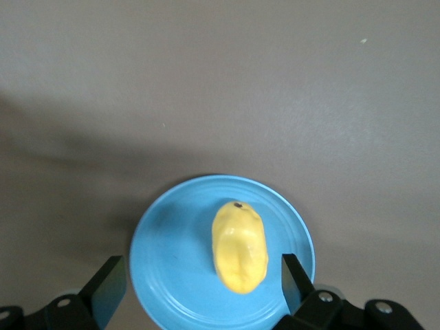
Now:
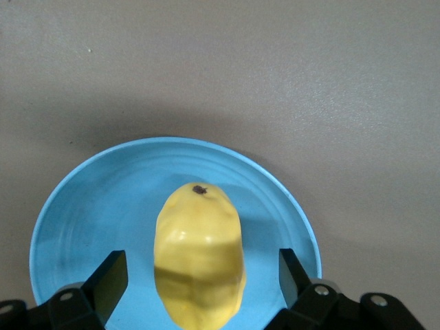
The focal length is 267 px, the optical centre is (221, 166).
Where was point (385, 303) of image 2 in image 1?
on the gripper
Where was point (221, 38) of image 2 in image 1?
[243, 113]
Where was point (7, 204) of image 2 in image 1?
[108, 221]
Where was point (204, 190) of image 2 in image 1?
[241, 205]
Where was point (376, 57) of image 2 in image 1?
[337, 120]
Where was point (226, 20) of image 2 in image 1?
[245, 103]
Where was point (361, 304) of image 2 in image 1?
on the gripper
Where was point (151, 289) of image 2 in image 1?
[204, 274]
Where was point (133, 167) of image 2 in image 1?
[193, 194]
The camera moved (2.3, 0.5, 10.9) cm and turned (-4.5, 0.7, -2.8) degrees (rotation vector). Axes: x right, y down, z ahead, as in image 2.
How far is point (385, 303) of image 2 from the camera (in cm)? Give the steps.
Match in image 1: it moves with the camera, so can't triangulate
Depth by eye ≈ 9.8 cm
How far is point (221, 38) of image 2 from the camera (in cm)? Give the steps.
Match in image 1: (243, 113)
Lens distortion: small
With the camera's turn undone = (243, 113) rotated by (4.5, -0.7, 2.8) degrees = (243, 92)
Parallax in y = 92 − 38 = 54 px
Pixels from centre = 92 − 166 = -74 px
Depth = (focal length × move down − pixels from centre × move ahead) / parallax = (267 × 0.5 − (-74) × 10.9) / 54 = (133.5 − (-806.6)) / 54 = 940.1 / 54 = 17.4 cm
